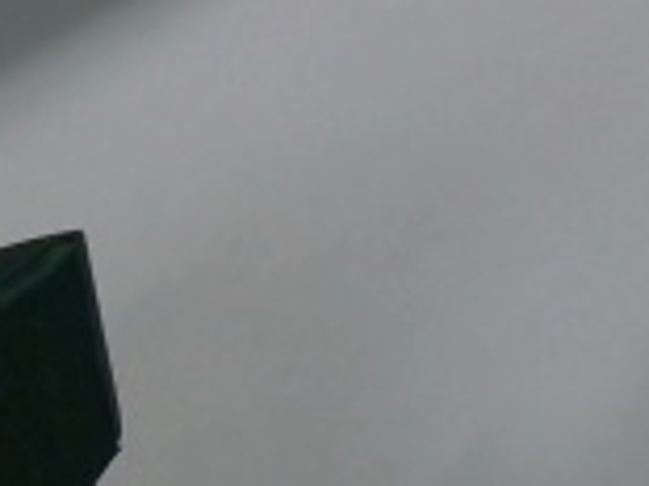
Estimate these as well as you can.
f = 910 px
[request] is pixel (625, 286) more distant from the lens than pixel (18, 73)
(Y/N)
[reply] N
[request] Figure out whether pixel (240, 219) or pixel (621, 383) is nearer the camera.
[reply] The nearer one is pixel (621, 383).
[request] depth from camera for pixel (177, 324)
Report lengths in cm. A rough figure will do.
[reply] I'd say 17 centimetres.
